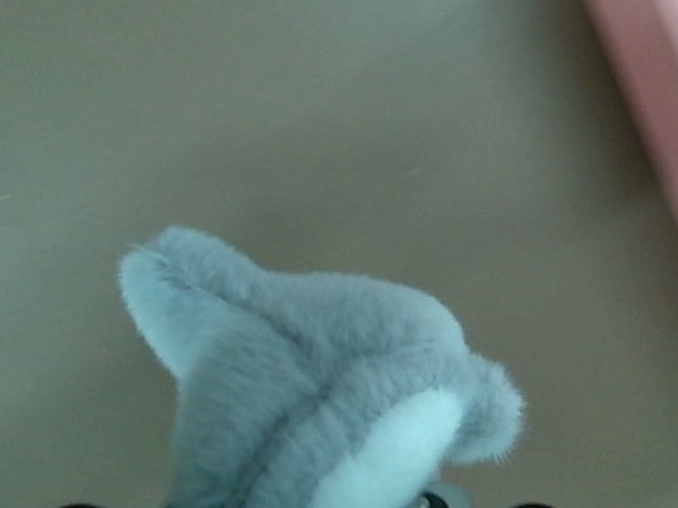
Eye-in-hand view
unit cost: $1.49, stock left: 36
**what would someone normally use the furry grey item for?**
cuddling or playing with

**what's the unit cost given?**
$1.49

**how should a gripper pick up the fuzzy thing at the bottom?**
gently, it's soft and squishable

**Is distance camera to the plush toy located at column 313, row 402 smaller than 8.8 inches?**
Yep

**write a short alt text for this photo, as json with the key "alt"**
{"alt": "a soft grey plush toy on a plain surface, with a pink edge in the top right corner"}

